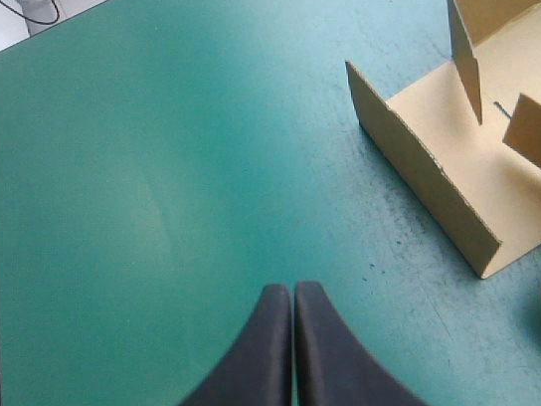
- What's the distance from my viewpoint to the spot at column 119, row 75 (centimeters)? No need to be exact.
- Its depth is about 57 cm.
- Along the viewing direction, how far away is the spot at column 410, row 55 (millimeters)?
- Maybe 474 mm.
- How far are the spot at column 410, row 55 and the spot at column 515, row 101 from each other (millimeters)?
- My estimate is 107 mm.
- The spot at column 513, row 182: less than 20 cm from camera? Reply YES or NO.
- NO
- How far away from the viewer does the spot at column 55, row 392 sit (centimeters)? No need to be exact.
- Roughly 46 cm.
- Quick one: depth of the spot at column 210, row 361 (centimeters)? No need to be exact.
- It's roughly 43 cm from the lens.
